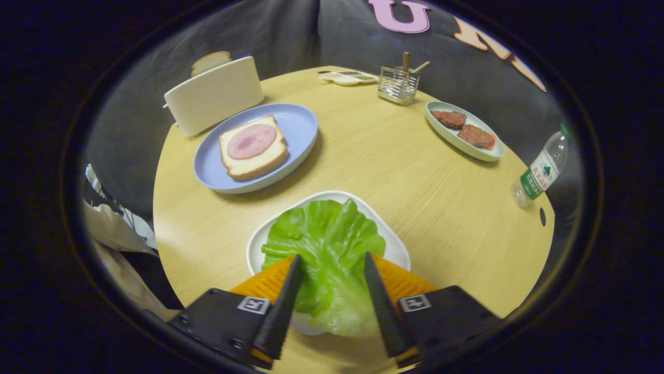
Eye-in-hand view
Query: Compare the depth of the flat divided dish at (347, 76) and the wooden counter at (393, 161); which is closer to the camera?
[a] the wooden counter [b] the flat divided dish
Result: [a]
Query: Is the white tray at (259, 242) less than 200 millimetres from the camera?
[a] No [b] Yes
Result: [b]
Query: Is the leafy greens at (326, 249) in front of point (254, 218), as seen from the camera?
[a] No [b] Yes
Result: [b]
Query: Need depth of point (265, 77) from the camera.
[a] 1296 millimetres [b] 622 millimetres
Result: [b]
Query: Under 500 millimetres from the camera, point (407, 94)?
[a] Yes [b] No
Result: [a]
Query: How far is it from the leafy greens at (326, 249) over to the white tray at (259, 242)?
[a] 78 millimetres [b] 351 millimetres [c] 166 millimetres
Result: [a]
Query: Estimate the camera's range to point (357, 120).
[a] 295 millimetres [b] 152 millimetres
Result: [a]
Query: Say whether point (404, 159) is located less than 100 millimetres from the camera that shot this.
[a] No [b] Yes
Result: [a]
